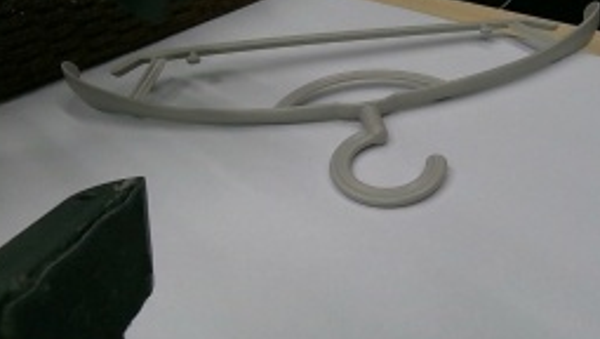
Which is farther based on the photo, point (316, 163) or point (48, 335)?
point (316, 163)

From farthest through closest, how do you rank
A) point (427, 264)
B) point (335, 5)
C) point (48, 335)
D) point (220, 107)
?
point (335, 5) > point (220, 107) > point (427, 264) > point (48, 335)

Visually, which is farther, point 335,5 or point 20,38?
point 335,5

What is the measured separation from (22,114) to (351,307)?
0.30 m

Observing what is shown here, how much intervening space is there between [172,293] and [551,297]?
16.6cm

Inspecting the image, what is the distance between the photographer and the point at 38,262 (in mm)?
66

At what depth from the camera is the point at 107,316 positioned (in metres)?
0.08

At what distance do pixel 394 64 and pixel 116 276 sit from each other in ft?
1.11

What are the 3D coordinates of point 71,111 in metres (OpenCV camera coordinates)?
(-0.166, -0.043, 0.386)

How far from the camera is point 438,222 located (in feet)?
0.83

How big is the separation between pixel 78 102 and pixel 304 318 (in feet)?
0.88

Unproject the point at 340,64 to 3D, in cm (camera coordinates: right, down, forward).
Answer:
(3.2, -8.2, 39.7)

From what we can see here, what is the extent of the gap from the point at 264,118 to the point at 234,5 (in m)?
0.22

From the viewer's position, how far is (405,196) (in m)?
0.26

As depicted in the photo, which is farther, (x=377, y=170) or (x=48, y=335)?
(x=377, y=170)

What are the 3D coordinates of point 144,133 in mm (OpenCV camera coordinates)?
(-103, -25, 351)

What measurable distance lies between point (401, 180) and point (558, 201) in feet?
0.27

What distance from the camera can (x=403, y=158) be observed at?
29.5cm

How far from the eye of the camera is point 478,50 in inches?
15.41

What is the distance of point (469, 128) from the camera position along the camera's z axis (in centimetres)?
31.2

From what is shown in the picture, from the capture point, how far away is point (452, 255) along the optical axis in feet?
0.77

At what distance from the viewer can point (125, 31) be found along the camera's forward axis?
441 mm

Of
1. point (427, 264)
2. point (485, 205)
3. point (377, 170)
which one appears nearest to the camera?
point (427, 264)
